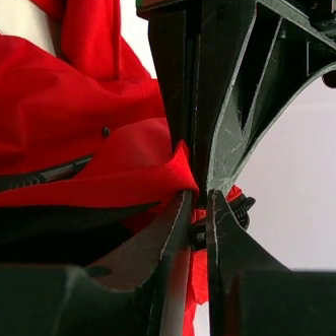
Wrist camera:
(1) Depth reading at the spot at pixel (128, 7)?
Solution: 630mm
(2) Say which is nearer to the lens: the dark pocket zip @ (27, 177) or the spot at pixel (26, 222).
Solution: the spot at pixel (26, 222)
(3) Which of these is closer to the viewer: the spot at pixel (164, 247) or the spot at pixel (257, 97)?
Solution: the spot at pixel (164, 247)
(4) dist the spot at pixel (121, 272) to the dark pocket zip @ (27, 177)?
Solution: 222mm
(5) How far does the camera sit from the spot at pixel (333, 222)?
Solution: 748mm
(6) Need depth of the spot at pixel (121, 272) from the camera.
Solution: 76mm
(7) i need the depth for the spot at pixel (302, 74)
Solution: 179mm
